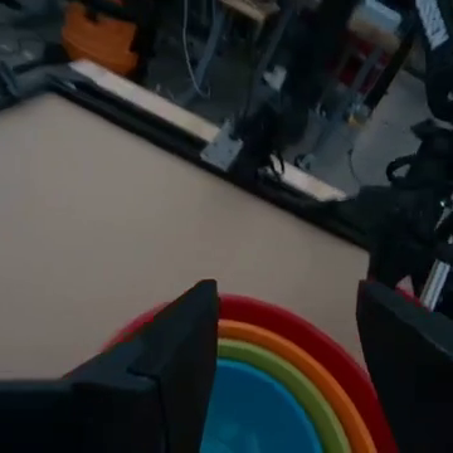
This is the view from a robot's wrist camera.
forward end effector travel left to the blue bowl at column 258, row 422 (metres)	0.17
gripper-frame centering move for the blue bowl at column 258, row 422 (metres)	0.01 left, 0.22 down
